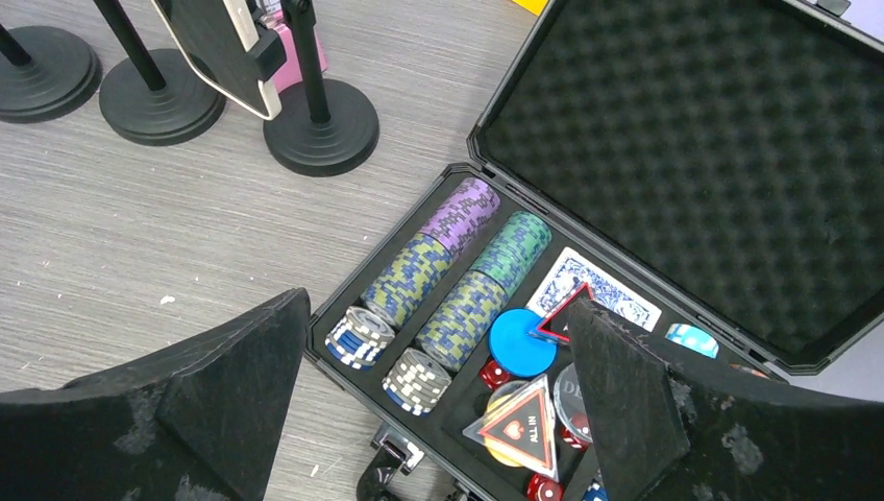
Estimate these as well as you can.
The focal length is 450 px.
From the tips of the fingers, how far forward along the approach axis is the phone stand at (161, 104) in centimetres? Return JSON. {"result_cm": 29.3}
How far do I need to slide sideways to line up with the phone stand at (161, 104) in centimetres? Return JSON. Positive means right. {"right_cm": -26.7}
